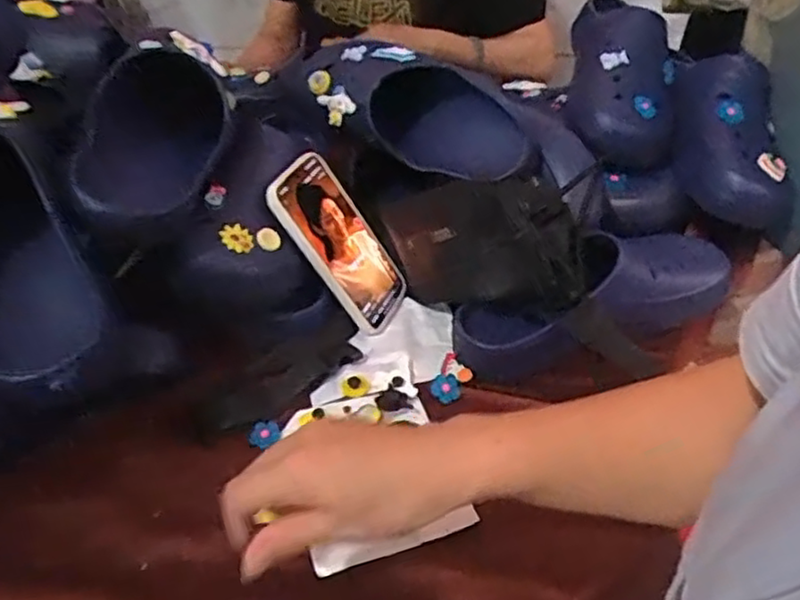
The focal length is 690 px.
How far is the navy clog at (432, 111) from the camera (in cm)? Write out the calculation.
Opposite edges: (300, 69), (536, 154)
True size parallel to the image plane ≈ 25.6 cm
Size in pixels = √((536 - 300)² + (154 - 69)²) = 251 px
Depth = focal length × true size / size in pixels = 690 × 25.6 / 251 = 70.4 cm
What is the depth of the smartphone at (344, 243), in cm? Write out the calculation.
Opposite edges: (285, 169), (388, 321)
True size parallel to the image plane ≈ 16.9 cm
Size in pixels = √((388 - 285)² + (321 - 169)²) = 184 px
Depth = focal length × true size / size in pixels = 690 × 16.9 / 184 = 63.4 cm
